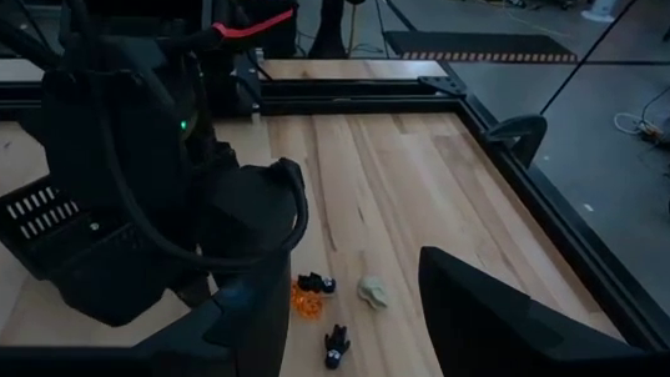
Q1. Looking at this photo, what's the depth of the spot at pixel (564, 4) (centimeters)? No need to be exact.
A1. Maybe 387 cm.

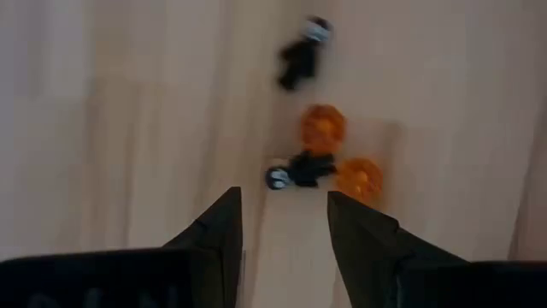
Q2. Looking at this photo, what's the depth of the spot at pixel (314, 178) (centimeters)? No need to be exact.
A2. Maybe 14 cm.

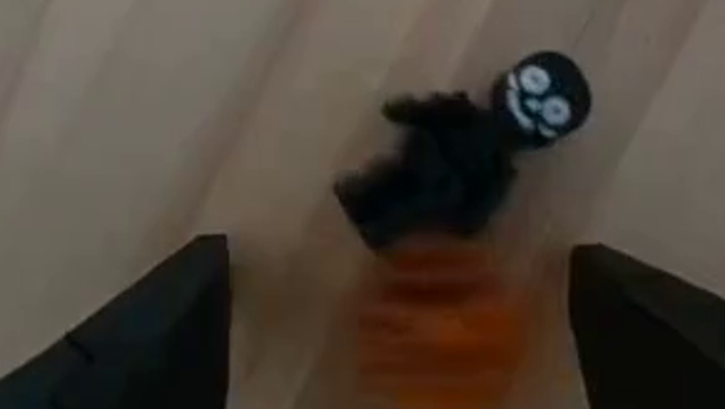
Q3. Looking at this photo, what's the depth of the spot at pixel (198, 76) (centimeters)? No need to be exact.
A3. Maybe 11 cm.

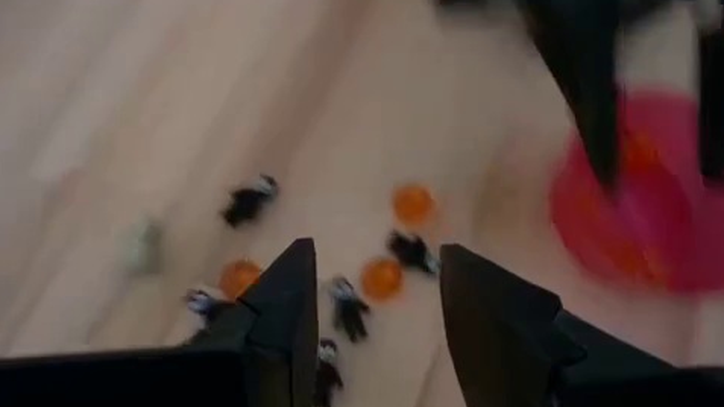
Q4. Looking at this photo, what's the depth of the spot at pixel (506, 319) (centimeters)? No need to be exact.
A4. Maybe 7 cm.

